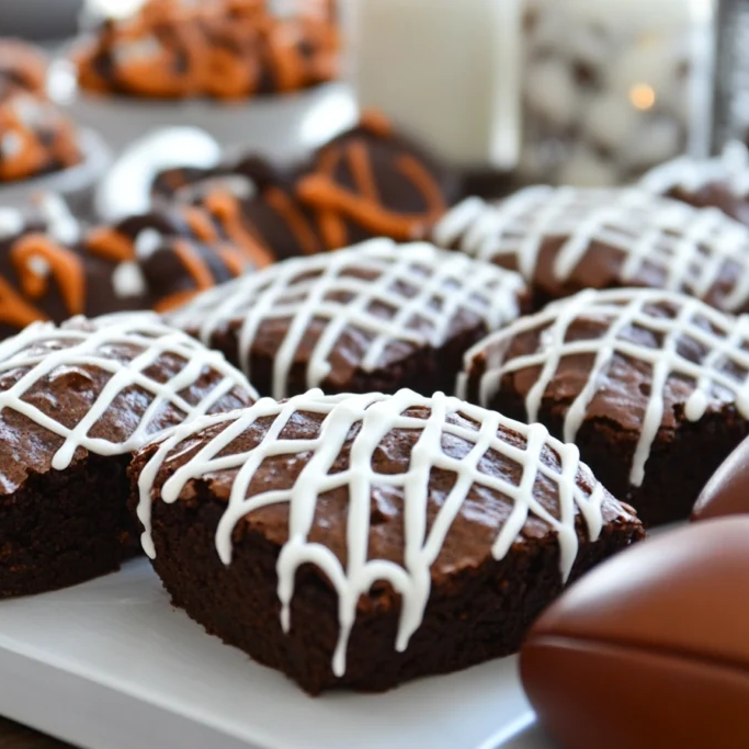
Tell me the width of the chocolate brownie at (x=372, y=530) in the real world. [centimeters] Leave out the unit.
4.2

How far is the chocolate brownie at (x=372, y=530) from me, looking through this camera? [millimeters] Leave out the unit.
291

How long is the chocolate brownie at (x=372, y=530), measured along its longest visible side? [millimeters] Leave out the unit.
72

